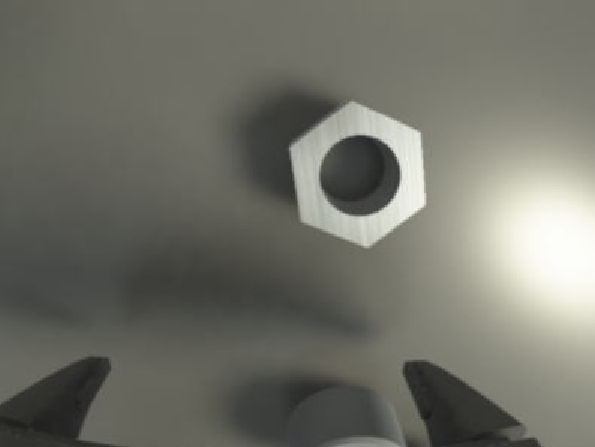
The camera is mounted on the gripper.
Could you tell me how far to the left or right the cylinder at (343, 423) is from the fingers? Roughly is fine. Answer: 3 cm right, more or less.
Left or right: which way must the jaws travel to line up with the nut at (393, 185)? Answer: Looks like right.
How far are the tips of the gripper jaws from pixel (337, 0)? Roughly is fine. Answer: The fingertips are 11 cm from pixel (337, 0).
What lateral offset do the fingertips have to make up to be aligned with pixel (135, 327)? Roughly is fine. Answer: Best guess: 4 cm left.
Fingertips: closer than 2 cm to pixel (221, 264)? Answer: No.
